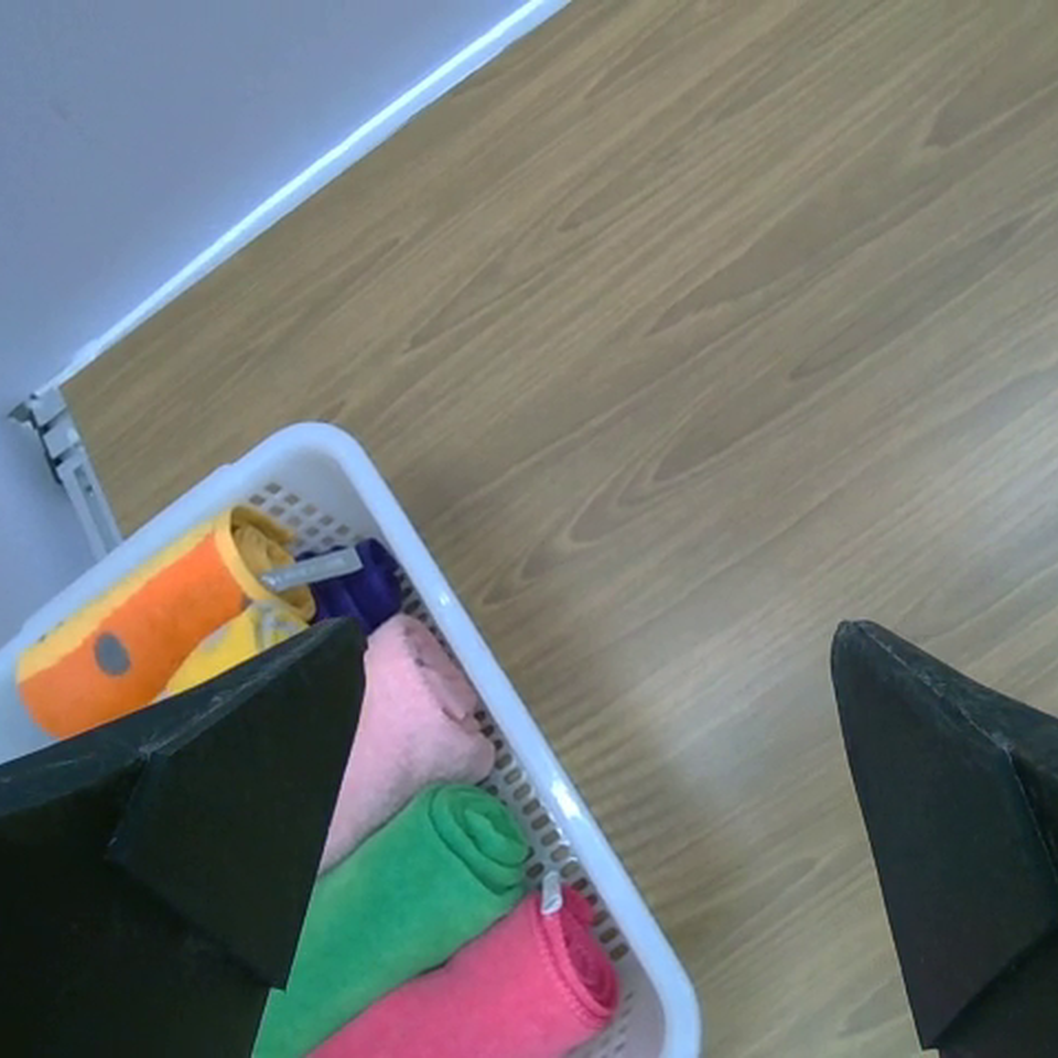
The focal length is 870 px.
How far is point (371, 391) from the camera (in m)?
0.541
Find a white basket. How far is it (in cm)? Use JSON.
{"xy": [307, 474], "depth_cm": 43.8}
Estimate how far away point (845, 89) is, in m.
0.507
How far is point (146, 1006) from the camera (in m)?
0.085
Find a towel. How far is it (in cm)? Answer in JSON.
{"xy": [426, 887], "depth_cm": 40.0}
